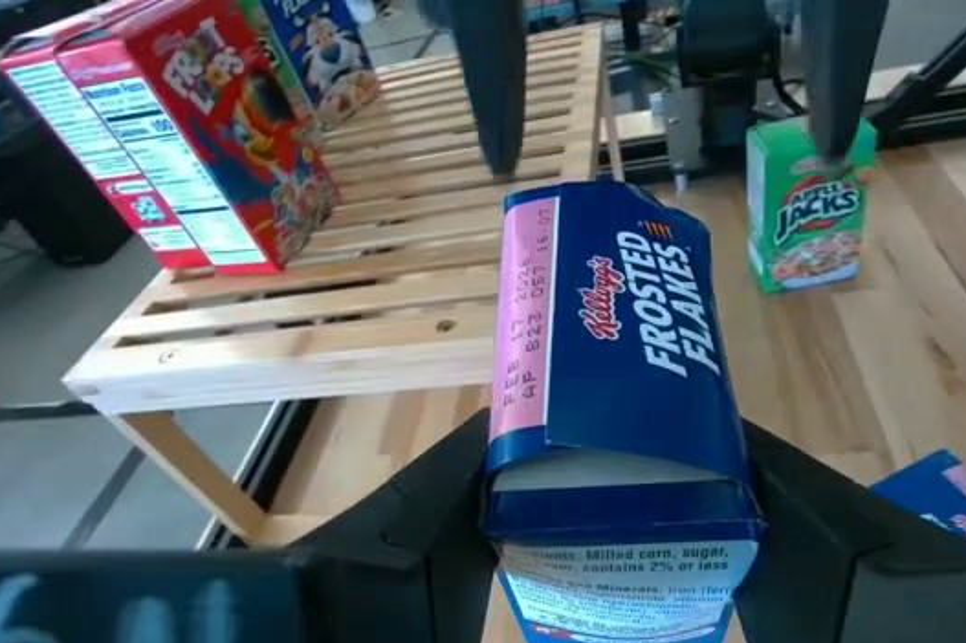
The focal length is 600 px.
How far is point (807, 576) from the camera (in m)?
0.070
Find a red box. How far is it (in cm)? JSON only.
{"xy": [32, 70], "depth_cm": 25.9}
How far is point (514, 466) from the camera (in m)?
0.079
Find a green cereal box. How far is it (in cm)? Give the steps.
Location: (805, 198)
Edges: (748, 204), (864, 204)
Span in pixels = 864 − 748 = 116 px
Actual span ≈ 7.8 cm
Depth = focal length × actual span ÷ span in pixels = 600 × 7.8 ÷ 116 = 40.3 cm
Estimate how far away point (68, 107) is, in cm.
26.8
